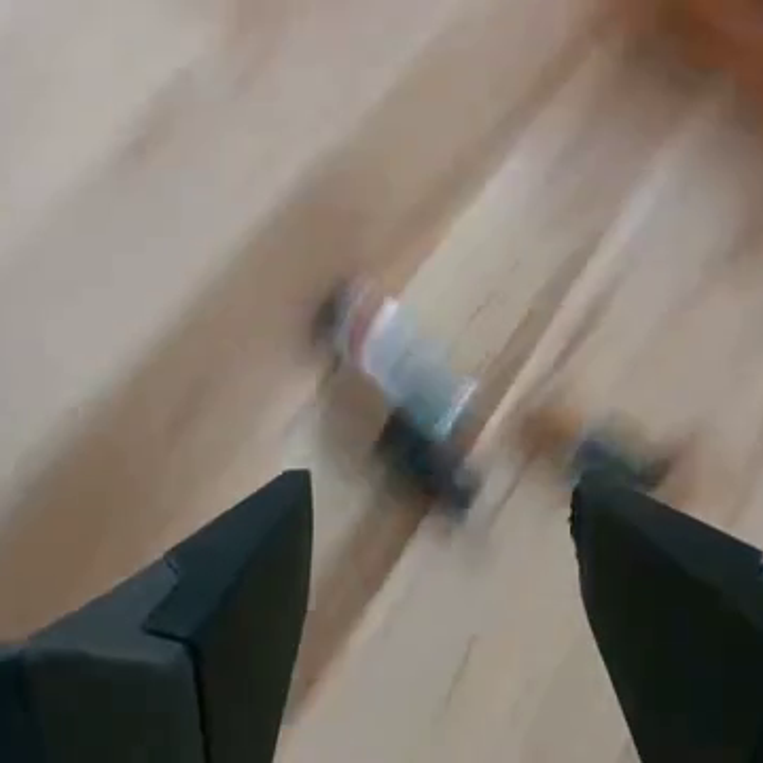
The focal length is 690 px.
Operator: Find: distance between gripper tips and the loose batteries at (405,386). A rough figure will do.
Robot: approximately 100 millimetres
